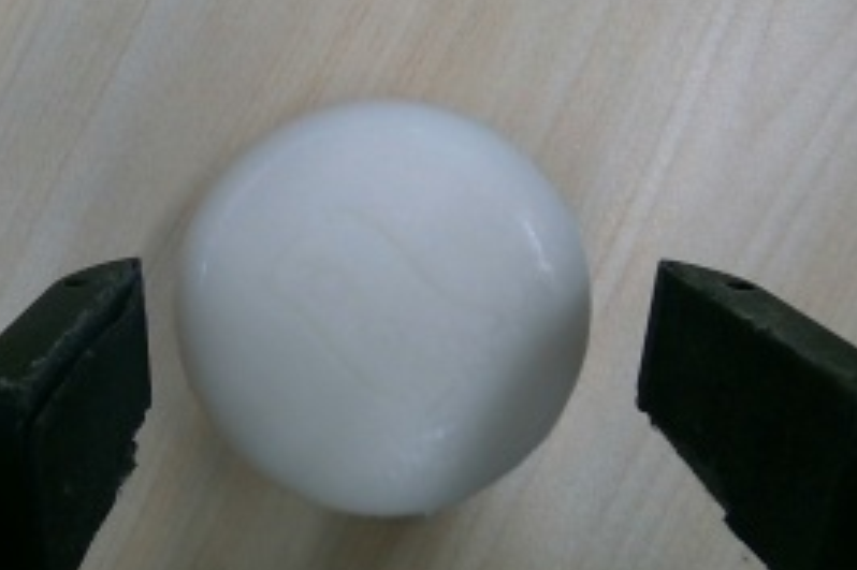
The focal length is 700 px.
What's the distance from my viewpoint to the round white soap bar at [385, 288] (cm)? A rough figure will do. about 10cm
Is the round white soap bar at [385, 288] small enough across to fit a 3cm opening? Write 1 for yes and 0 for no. 0
